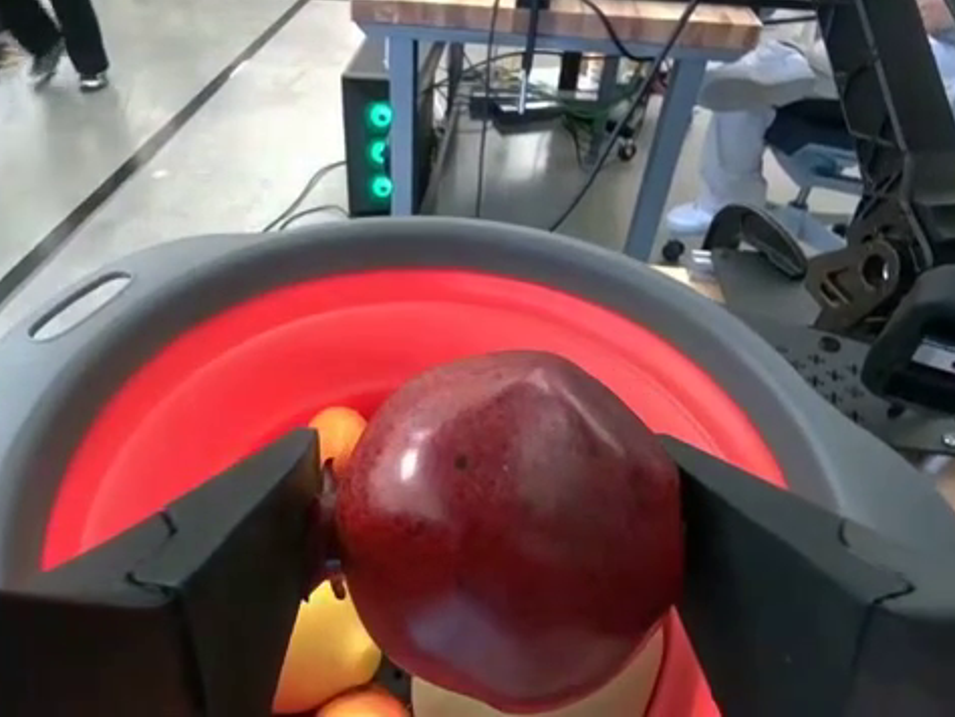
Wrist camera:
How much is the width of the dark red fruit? 4.2 cm
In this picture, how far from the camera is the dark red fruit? 7.2 cm
